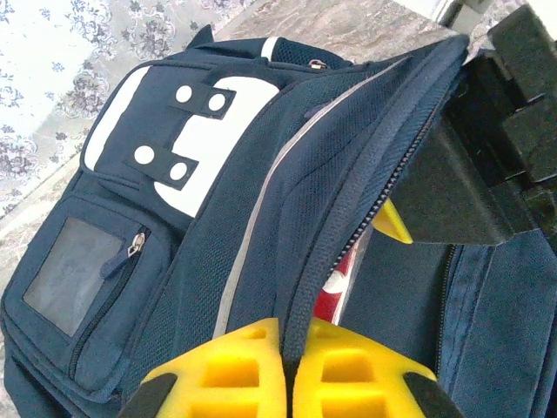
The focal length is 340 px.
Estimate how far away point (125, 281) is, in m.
0.238
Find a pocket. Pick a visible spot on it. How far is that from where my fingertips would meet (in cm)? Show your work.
Where the fingertips would meet: at (287, 338), depth ~ 9.3 cm
Pocket: at (97, 259), depth ~ 26.2 cm
Forward = object depth - fingertip depth = 26.2 - 9.3 = 16.9 cm
Right of the fingertips ~ -14.4 cm
Down from the fingertips ~ 0.3 cm
Straight-line distance = sqrt(forward**2 + right**2 + down**2) = sqrt(16.9**2 + (-14.4)**2 + 0.3**2) = 22.2 cm
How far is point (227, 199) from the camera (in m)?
0.207
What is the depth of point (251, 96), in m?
0.250
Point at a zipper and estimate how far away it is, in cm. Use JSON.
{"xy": [134, 250], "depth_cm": 24.2}
